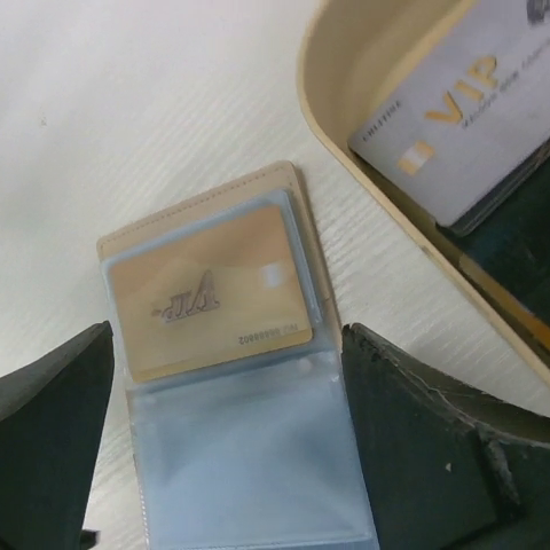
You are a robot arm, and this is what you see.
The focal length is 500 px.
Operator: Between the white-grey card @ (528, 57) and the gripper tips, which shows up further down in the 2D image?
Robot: In the 2D image, the gripper tips appear further down.
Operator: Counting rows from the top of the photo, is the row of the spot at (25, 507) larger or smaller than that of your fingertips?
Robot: The row number is larger for the spot at (25, 507).
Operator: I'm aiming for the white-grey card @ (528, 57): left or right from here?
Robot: Right, no doubt.
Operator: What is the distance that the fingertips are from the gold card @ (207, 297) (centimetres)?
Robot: approx 5.6 cm
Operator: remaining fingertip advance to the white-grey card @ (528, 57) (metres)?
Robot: About 0.067 m.
